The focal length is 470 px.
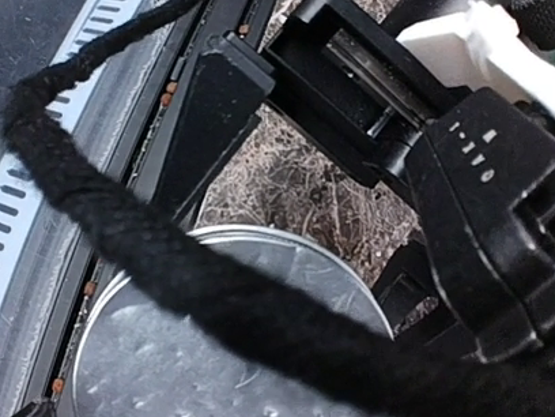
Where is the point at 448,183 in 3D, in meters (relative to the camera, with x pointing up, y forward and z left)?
(0.003, 0.060, -0.023)

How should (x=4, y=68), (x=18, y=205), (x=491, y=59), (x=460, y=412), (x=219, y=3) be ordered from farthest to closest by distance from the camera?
(x=219, y=3) > (x=4, y=68) > (x=18, y=205) > (x=491, y=59) > (x=460, y=412)

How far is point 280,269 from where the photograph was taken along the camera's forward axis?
10.7cm

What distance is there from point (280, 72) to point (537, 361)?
0.10 m

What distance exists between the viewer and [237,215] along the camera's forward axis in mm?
260

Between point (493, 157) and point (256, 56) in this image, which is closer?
point (493, 157)

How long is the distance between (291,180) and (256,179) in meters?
0.02

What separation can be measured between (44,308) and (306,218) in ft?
0.51

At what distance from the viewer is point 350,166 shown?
165mm

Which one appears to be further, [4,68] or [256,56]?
[4,68]

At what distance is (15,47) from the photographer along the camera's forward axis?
0.889 feet

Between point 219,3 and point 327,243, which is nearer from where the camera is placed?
point 327,243

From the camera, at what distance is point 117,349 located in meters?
0.10

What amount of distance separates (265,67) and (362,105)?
0.111ft

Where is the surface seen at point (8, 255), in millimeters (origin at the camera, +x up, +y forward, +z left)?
(-28, 234, 152)

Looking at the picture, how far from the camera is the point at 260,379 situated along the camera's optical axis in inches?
4.19

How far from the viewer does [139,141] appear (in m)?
0.27

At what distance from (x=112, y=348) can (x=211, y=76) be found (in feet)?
0.22

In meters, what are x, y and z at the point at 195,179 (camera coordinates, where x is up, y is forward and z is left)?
(0.007, 0.116, 0.021)

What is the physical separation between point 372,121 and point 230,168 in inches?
5.87

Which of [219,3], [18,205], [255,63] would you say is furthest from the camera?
[219,3]

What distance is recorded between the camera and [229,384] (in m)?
0.10

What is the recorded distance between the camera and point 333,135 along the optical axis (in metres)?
0.15
